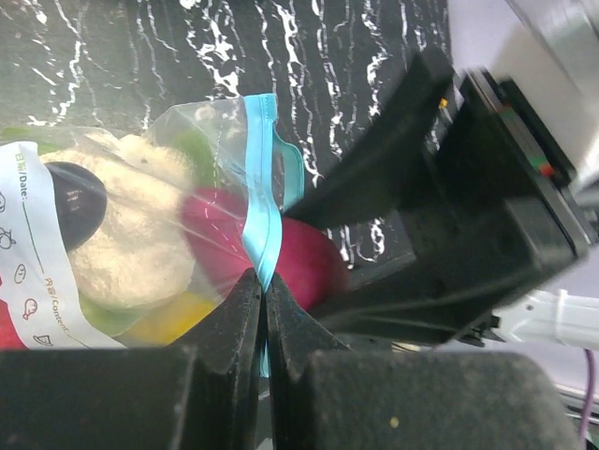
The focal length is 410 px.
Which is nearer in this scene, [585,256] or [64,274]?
[585,256]

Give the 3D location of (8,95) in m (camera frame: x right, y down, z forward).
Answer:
(-0.211, -0.095, 0.277)

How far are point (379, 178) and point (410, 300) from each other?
6.5 centimetres

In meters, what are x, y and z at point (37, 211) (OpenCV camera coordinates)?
(-0.113, -0.006, 0.166)

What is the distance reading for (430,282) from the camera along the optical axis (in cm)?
15.9

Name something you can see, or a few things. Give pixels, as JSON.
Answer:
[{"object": "dark eggplant", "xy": [63, 202]}, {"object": "pale-blue zipper", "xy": [262, 188]}, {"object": "pale cauliflower", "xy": [132, 249]}]

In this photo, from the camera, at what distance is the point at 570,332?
1.465 ft

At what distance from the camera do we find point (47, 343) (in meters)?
0.175

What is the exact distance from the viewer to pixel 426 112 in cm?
17.0

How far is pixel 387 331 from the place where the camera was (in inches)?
7.75

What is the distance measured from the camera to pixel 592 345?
0.437 meters

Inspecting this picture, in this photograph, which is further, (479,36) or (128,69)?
(479,36)

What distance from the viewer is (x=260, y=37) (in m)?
0.439

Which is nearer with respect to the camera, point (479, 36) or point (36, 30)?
point (36, 30)

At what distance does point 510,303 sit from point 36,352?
162mm

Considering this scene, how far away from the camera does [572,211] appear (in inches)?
5.39

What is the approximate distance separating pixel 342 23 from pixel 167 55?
266mm

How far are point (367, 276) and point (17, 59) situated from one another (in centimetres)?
46.1
